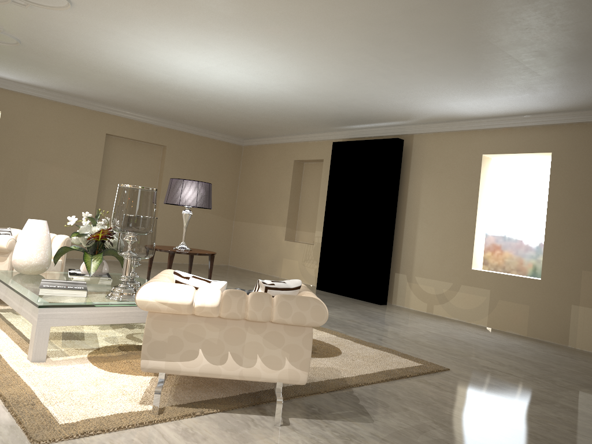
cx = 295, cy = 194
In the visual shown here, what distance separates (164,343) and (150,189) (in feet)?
3.69

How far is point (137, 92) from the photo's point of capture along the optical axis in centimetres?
672

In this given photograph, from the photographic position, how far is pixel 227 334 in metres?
2.28

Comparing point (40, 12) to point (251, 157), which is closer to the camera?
point (40, 12)

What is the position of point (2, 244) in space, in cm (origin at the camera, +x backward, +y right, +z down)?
(-375, -215, 36)

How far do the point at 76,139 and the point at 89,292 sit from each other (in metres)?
3.71

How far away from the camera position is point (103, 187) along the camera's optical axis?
26.3 ft

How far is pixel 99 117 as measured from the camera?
25.6 ft

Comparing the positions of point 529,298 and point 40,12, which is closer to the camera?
point 40,12

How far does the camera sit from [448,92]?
510 centimetres

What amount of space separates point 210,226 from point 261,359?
23.1 ft

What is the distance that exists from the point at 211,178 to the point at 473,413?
7057mm

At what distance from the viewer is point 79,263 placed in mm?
7094

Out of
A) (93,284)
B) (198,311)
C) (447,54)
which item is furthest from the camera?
(93,284)

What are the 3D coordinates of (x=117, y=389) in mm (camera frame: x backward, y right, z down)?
(-2386, -834, 908)

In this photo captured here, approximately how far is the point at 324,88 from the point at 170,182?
191cm

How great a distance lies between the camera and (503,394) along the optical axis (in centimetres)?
310

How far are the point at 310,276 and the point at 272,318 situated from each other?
18.4ft

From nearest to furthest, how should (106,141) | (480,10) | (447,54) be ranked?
(480,10), (447,54), (106,141)

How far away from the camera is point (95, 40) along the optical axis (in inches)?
189

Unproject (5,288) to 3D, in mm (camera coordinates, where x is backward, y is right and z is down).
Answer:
(-3166, -1797, 579)

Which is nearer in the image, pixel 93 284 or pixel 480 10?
pixel 480 10

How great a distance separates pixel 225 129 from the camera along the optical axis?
8.78 m
